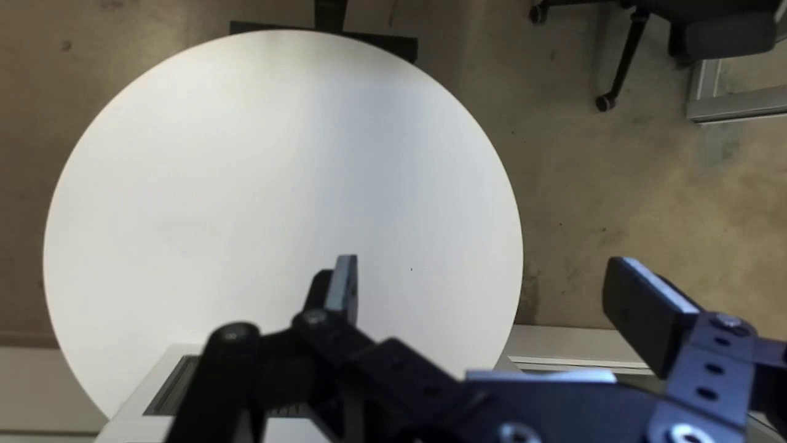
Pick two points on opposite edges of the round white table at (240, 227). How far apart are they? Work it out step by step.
Physical span ≈ 86.4 cm
Endpoints: (43, 270), (505, 171)
Span in the image = √((505 - 43)² + (270 - 171)²) = 472 px
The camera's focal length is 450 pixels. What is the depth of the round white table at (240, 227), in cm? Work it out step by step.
Depth = focal length · physical span / span in the image = 450 · 86.4 / 472 = 82.4 cm
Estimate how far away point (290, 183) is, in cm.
83.0
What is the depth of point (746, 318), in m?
1.91
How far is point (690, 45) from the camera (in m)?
1.06
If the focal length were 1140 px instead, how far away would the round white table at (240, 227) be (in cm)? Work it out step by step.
Depth = focal length · physical span / span in the image = 1140 · 86.4 / 472 = 208.7 cm
